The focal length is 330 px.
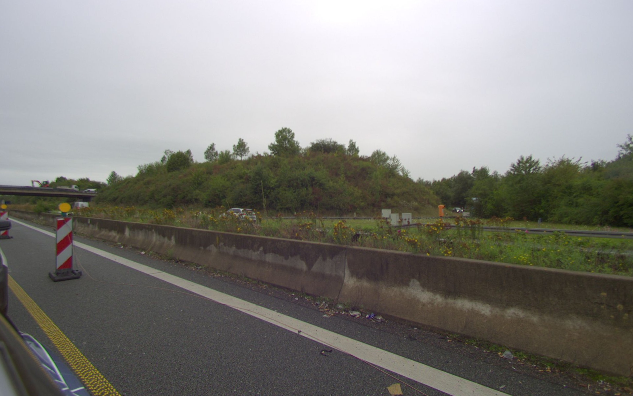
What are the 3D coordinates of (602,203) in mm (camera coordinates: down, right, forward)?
(498, 24170, 27320)

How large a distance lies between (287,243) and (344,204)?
5201 centimetres

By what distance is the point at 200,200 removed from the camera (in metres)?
63.8

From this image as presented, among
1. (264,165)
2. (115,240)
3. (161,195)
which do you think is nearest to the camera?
(115,240)

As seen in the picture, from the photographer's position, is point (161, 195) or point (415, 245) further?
point (161, 195)

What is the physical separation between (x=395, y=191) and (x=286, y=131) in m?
30.0

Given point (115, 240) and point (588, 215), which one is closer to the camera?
point (115, 240)

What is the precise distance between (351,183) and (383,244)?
63.4 meters

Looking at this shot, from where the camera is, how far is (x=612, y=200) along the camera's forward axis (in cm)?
2625

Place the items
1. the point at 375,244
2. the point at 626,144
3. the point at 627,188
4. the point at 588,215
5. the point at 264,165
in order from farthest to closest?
1. the point at 264,165
2. the point at 626,144
3. the point at 588,215
4. the point at 627,188
5. the point at 375,244

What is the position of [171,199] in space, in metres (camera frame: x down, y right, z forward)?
(0.62, -29.47, 68.99)

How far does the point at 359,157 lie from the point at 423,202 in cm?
1856

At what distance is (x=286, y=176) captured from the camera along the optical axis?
61971 mm

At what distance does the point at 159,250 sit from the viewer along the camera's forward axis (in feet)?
30.5

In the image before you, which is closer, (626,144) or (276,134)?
(626,144)

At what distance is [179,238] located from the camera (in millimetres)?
8596

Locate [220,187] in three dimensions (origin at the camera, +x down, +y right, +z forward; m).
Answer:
(-1.64, -16.99, 61.24)

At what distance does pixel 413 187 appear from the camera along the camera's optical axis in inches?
2921

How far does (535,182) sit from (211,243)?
3821 cm

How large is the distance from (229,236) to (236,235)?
0.91 feet

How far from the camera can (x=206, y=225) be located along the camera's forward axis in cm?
936

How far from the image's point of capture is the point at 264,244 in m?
6.15

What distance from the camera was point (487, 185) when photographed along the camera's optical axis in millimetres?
46133
